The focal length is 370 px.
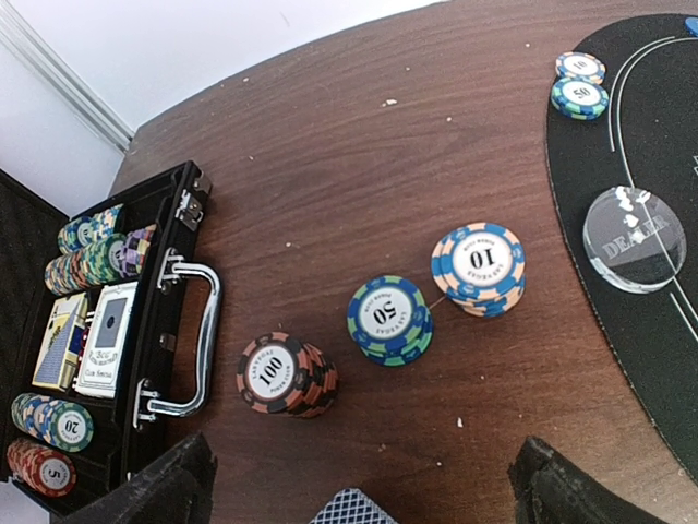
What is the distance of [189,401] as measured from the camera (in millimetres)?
212

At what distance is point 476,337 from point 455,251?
4.4cm

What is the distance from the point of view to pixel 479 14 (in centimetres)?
30.1

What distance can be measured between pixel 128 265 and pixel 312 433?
0.190 meters

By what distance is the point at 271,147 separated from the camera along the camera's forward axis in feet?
0.971

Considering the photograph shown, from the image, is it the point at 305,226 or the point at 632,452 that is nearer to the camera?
the point at 632,452

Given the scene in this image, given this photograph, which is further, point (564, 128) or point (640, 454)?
point (564, 128)

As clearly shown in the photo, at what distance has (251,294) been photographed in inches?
9.11

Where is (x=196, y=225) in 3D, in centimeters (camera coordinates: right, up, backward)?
(-13.0, 3.8, -27.3)

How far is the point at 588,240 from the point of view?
0.538ft

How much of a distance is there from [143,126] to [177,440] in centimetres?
44.4

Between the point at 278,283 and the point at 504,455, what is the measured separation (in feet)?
0.534

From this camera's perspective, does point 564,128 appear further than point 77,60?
No

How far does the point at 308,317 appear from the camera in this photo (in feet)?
0.689

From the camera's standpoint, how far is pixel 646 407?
0.412 feet

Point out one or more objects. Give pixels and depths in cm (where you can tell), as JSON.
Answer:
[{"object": "lattice-backed card", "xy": [352, 507], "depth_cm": 14.0}, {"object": "open black case", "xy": [164, 328], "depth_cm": 22.7}, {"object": "clear dealer button", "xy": [634, 238]}]

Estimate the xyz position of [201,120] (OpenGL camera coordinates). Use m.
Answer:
(-0.182, 0.175, -0.373)

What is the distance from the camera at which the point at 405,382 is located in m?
0.175
